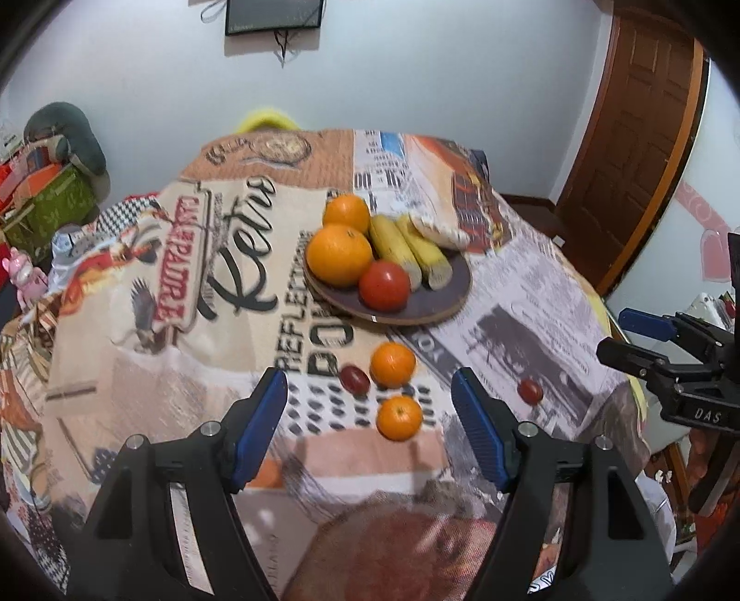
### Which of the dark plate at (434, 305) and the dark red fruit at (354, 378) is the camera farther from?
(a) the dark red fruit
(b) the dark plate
(b) the dark plate

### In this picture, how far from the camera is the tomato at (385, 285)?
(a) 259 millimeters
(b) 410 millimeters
(a) 259 millimeters

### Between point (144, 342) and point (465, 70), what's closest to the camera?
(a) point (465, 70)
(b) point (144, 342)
(b) point (144, 342)

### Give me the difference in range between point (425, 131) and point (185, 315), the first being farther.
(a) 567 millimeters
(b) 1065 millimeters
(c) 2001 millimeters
(b) 1065 millimeters

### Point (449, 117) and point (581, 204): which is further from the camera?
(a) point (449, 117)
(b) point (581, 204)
(b) point (581, 204)

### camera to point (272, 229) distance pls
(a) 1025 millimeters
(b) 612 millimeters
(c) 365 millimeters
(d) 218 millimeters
(c) 365 millimeters

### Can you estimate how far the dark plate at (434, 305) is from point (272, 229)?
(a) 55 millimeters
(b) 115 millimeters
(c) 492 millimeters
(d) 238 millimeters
(d) 238 millimeters

